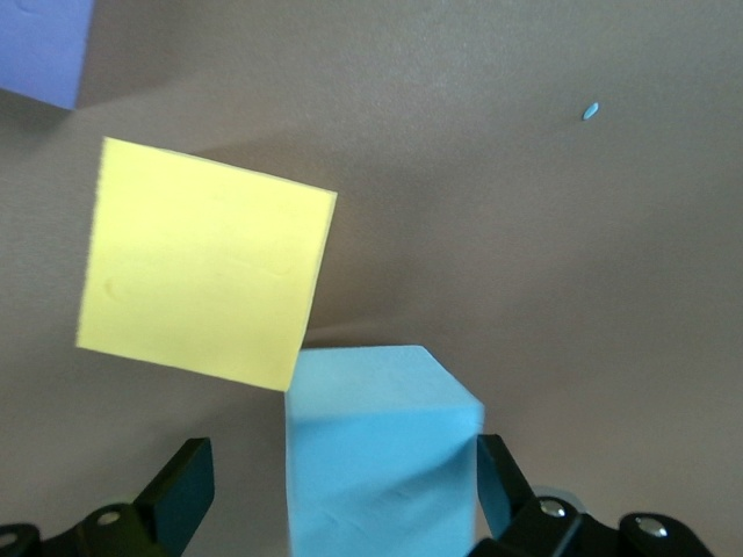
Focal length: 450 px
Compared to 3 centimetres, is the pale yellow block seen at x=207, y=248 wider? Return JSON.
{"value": true}
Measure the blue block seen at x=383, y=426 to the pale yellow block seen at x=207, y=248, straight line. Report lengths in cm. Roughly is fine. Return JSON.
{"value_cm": 7}
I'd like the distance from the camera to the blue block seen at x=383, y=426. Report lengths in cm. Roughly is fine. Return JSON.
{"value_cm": 14}
